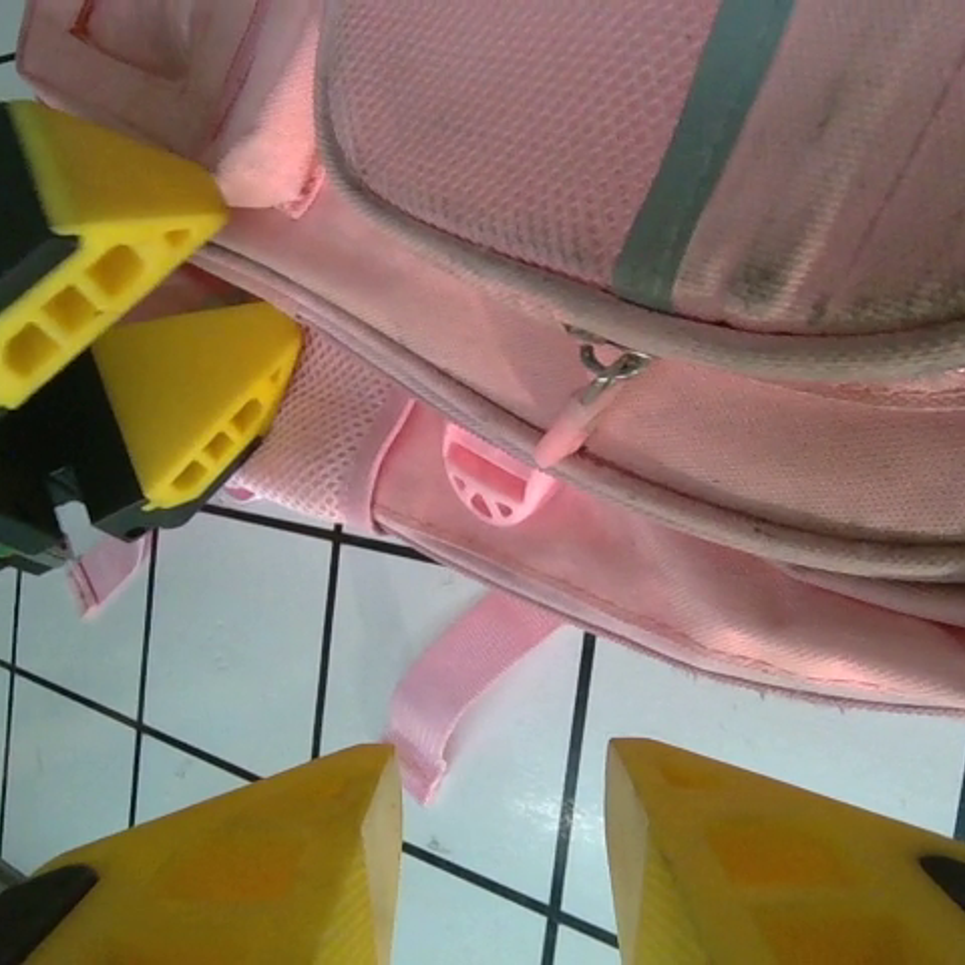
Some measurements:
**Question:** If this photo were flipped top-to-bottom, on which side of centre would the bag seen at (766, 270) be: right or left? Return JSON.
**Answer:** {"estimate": "right"}

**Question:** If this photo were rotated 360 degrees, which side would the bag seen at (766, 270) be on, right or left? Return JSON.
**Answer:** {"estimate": "right"}

